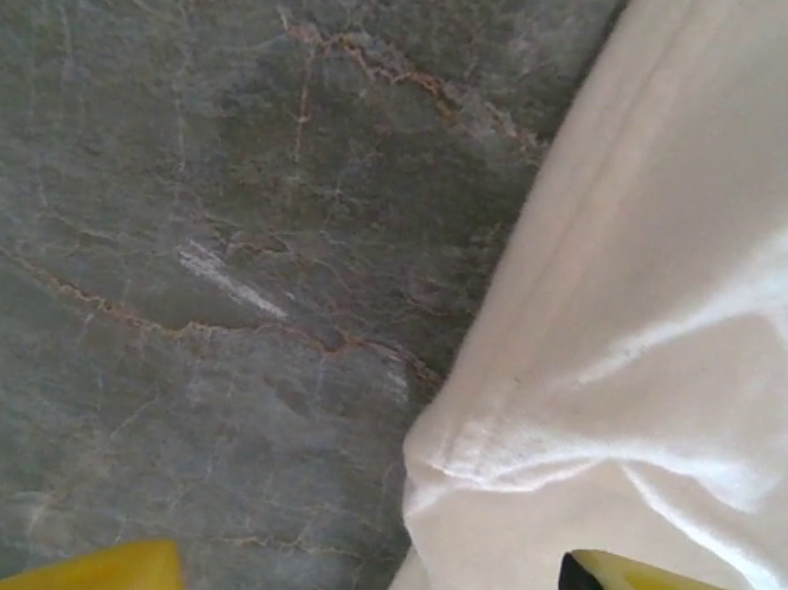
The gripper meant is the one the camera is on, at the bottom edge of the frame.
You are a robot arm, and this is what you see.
How far would my fingertips travel in a straight line to get to the sleeve near column 672, row 373? No need to be exact. 58mm
